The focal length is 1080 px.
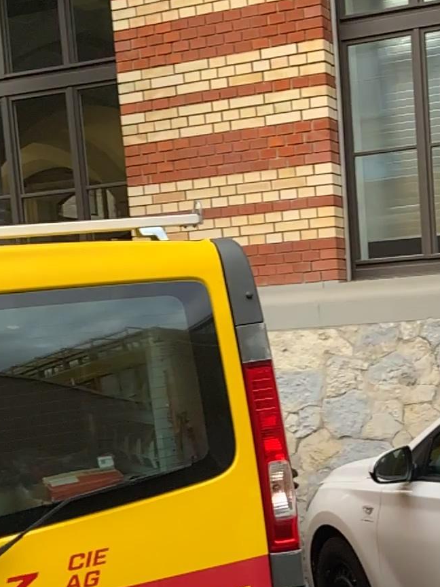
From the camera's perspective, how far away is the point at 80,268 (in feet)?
9.71

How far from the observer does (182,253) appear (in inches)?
121

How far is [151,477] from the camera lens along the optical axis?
9.54 ft

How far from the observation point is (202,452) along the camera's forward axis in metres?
2.98

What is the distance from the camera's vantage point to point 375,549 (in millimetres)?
4287

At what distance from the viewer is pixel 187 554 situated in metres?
2.93

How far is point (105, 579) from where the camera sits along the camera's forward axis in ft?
9.38
